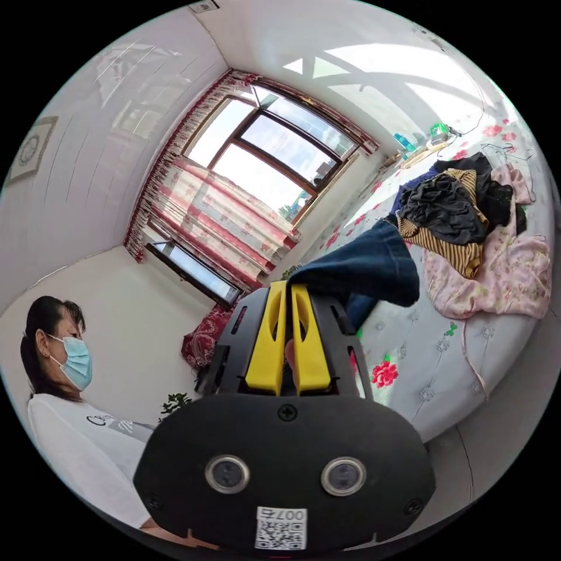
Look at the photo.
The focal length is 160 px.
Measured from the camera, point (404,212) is 0.63 m away.
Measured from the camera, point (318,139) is 1.71 m away.
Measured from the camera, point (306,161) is 1.91 m away.
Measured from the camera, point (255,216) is 1.95 m away.
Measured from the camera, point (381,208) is 1.04 m away.
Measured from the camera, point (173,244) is 2.30 m away.
